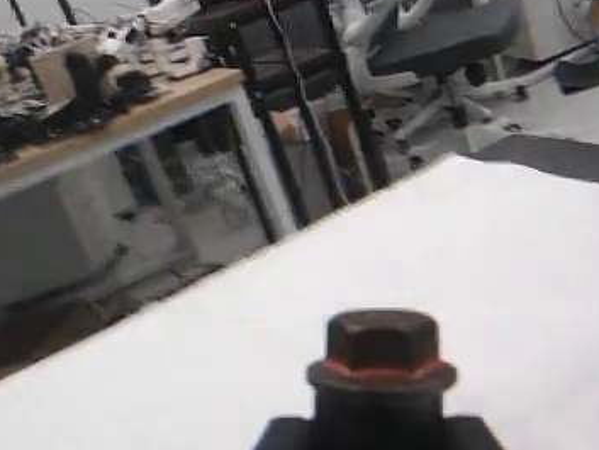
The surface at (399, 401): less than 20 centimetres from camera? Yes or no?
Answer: yes
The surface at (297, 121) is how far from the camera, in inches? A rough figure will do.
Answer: Approximately 102 inches.
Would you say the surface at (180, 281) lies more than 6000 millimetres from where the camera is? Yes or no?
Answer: no
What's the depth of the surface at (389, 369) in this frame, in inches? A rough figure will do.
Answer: About 4 inches.
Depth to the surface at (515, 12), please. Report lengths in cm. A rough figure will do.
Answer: Somewhere near 257 centimetres.
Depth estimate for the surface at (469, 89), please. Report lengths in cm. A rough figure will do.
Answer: The camera is 291 centimetres from the surface at (469, 89).
